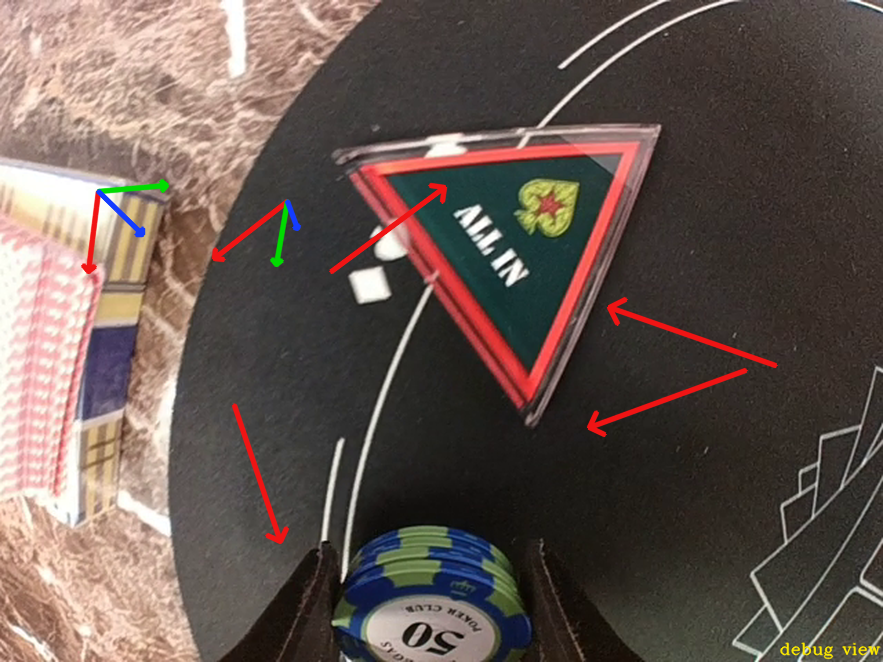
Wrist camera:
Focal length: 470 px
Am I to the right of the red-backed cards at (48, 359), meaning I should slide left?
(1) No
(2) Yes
2
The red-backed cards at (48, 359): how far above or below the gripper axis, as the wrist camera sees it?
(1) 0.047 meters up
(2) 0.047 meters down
1
